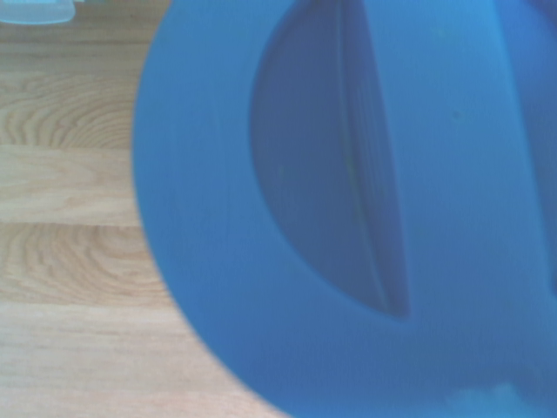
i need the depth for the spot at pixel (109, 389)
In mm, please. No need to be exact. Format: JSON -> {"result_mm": 332}
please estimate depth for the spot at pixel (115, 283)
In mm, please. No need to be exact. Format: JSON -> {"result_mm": 340}
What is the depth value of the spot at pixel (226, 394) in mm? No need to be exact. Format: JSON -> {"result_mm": 334}
